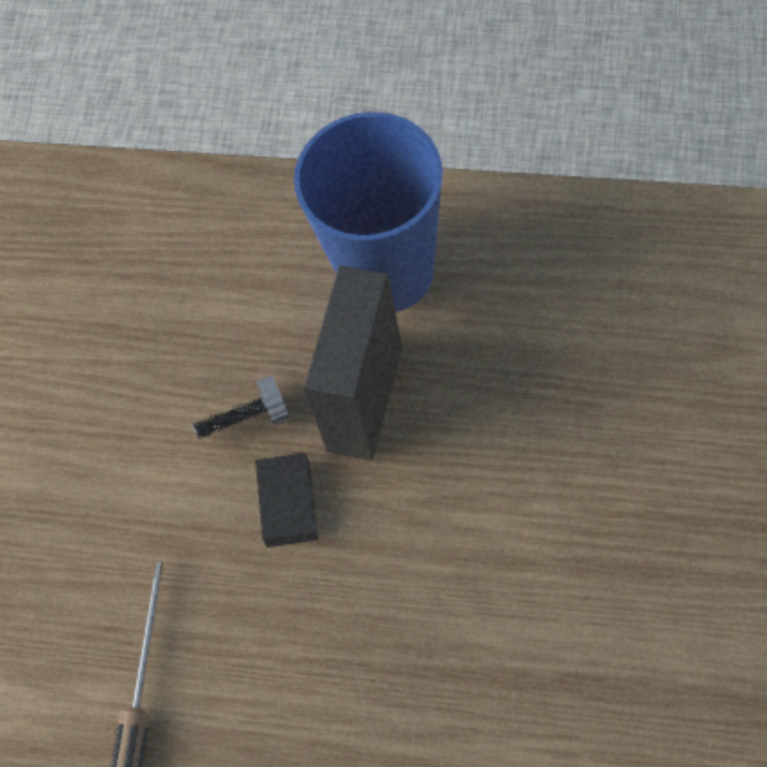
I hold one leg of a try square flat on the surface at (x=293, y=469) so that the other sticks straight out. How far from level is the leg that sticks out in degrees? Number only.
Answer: 90
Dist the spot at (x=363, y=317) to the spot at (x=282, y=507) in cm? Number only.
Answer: 12.4
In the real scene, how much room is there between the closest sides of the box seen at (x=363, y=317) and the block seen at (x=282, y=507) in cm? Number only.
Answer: 1.1
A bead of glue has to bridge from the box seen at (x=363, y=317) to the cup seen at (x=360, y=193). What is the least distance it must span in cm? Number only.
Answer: 0.9
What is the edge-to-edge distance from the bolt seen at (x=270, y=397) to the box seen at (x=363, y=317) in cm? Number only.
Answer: 2.3
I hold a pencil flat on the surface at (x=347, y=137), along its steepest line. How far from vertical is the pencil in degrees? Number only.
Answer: 6
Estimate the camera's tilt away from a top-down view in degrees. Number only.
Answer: 24
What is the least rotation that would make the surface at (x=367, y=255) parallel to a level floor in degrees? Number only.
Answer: 84
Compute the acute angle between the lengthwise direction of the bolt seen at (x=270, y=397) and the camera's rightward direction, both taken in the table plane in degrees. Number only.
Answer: 21
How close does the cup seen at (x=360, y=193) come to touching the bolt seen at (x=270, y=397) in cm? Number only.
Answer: 6.9
